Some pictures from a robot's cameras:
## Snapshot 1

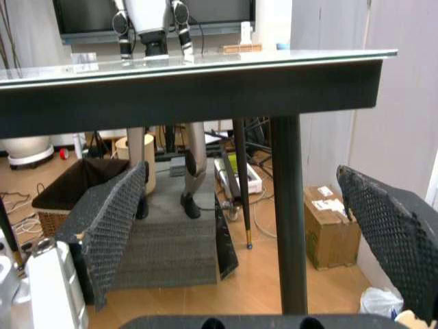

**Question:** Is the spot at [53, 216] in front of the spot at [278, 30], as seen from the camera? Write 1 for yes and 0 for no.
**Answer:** 1

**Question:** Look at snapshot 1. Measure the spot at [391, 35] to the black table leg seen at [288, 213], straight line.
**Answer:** 85.1 cm

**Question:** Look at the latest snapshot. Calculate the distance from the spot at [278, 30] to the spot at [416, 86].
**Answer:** 191.7 cm

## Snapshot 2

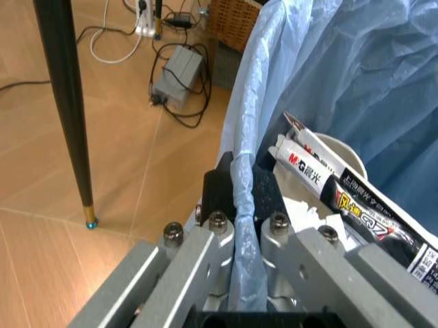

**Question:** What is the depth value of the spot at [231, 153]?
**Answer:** 12.4 cm

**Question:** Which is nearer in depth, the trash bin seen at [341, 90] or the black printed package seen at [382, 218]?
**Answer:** the black printed package

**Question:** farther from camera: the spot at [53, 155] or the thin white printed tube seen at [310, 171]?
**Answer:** the spot at [53, 155]

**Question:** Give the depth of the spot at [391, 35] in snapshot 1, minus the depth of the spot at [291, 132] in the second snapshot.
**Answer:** 64.9 cm

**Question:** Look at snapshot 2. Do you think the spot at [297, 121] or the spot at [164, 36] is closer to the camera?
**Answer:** the spot at [297, 121]

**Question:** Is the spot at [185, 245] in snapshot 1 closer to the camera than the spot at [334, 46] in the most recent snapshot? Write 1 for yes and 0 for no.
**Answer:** 0

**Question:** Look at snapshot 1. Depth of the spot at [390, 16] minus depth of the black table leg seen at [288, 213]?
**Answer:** 48.5 cm

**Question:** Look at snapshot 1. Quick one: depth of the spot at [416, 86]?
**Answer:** 75.4 cm

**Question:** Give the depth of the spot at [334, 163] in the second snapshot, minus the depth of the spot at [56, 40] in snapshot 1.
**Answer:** -217.7 cm

